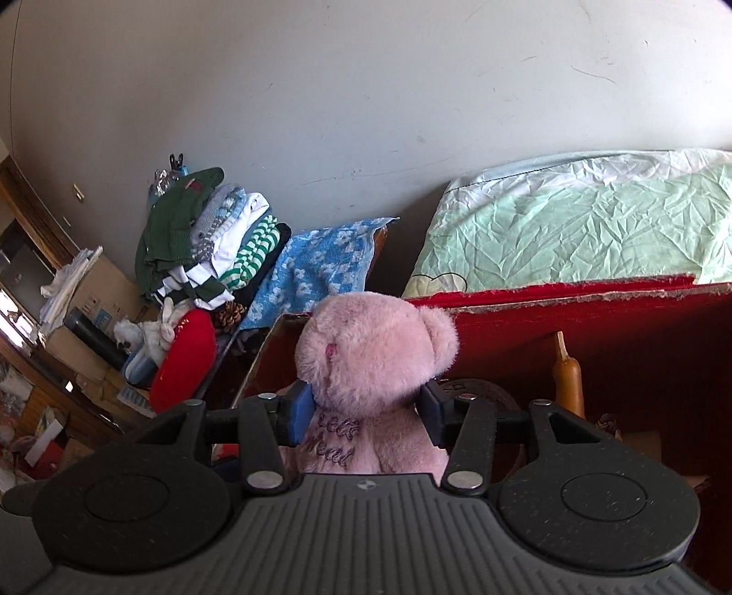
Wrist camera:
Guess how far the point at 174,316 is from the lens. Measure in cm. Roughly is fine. 52 cm
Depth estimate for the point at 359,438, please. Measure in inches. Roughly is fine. 5 in
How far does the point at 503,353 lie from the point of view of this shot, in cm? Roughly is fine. 17 cm
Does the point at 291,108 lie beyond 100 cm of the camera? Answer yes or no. No
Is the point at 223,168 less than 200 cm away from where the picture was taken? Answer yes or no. Yes
